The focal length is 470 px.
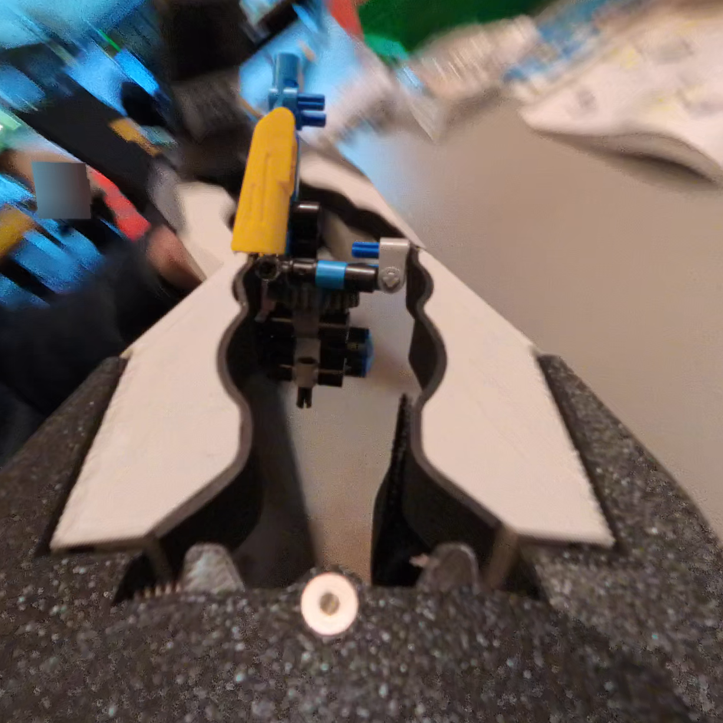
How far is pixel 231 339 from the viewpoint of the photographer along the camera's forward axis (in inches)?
3.80

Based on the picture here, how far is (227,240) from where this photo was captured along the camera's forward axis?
0.203 metres

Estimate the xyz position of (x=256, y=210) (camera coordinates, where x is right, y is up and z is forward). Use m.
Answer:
(-0.029, 0.043, 0.125)

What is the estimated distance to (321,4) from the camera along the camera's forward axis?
88.6 cm

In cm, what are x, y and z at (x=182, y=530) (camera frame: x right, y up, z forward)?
(-2.5, -2.2, 6.7)

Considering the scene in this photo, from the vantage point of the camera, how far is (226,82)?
9.60 inches

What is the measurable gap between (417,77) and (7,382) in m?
0.461

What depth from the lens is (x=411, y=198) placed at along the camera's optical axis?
39.1cm

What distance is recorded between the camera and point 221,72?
0.235 m

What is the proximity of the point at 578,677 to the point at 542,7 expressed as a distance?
637 millimetres

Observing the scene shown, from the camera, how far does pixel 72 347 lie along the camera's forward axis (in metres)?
0.374

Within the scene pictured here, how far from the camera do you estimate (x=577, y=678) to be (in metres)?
0.052

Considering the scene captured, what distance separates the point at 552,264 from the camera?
10.27 inches

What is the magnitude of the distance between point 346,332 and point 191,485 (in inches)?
3.07

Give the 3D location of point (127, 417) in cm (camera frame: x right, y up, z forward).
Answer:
(-3.9, -0.8, 7.9)
